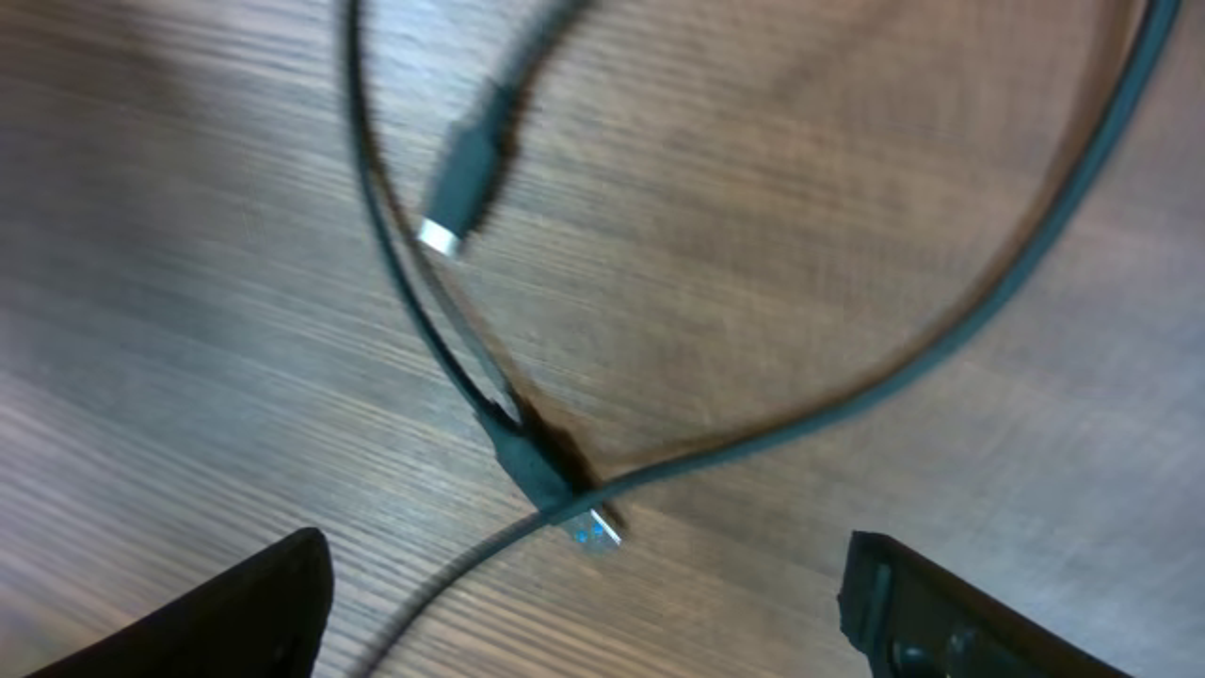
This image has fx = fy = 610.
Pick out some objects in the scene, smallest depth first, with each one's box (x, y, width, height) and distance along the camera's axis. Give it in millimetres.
black USB cable: [418, 0, 173, 256]; 135 mm
black USB cable: [343, 0, 838, 676]; 156 mm

